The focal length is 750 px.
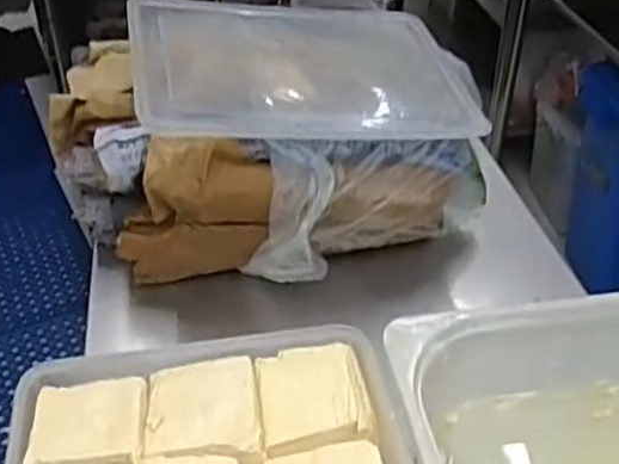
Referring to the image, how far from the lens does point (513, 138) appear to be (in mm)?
2473

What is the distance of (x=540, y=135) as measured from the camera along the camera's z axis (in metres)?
2.38

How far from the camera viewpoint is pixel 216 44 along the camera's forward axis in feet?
2.67

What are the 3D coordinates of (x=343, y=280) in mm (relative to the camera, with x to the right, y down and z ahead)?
(36, 52, 794)

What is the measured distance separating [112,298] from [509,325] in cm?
39.6

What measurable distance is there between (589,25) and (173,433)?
5.708ft

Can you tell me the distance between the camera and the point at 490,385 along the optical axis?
0.62 m

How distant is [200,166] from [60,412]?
27.1 cm

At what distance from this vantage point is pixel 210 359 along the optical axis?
555mm

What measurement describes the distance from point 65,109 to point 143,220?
0.14 metres

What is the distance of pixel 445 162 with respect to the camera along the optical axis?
0.78m

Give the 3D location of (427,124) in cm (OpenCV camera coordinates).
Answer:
(12.1, -11.1, 77.5)

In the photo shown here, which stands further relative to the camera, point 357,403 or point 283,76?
point 283,76

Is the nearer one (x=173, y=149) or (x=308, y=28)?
(x=173, y=149)

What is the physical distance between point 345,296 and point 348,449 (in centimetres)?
29.6

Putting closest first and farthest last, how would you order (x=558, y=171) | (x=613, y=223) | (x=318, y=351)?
(x=318, y=351) < (x=613, y=223) < (x=558, y=171)

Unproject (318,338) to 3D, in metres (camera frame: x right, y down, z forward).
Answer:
(0.007, 0.081, 0.569)

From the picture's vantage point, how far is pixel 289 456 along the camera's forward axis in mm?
492

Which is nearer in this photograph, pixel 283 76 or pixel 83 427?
pixel 83 427

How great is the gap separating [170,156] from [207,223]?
0.244 ft

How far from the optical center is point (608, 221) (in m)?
1.88

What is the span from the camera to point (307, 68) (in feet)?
2.65

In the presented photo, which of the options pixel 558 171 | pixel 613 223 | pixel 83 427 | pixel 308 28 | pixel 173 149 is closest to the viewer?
pixel 83 427
